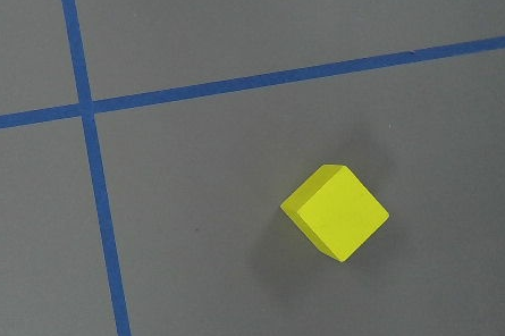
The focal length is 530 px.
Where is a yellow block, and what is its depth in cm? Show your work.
Location: (336, 212)
Edges: (306, 179), (364, 242)
Size in pixels = sqrt((364 - 306)^2 + (242 - 179)^2) = 86 px
Actual size ≈ 6.4 cm
Distance from the camera = focal length * actual size / size in pixels = 530 * 6.4 / 86 = 39.4 cm
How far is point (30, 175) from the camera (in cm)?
40.4
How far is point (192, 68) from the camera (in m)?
0.418
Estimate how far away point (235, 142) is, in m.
0.420
